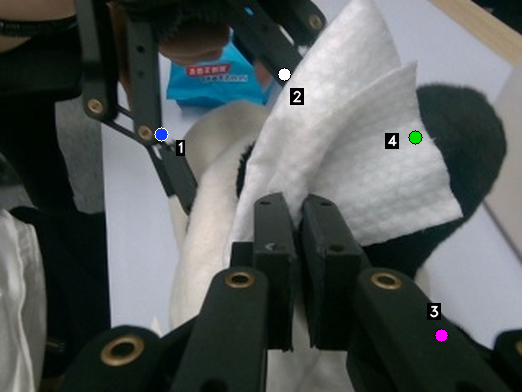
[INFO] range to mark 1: 15.5 centimetres
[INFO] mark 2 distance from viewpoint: 15.5 centimetres
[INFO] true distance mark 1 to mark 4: 10.2 centimetres
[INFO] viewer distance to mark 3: 5.4 centimetres
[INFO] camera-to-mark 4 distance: 11.3 centimetres
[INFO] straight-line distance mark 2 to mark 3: 12.6 centimetres
